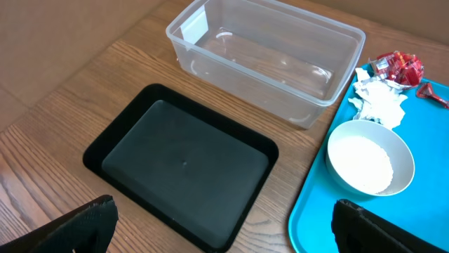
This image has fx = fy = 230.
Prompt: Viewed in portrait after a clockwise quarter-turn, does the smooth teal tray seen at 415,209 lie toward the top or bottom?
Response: bottom

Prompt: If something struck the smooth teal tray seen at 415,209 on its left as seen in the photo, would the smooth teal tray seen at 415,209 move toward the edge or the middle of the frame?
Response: the edge

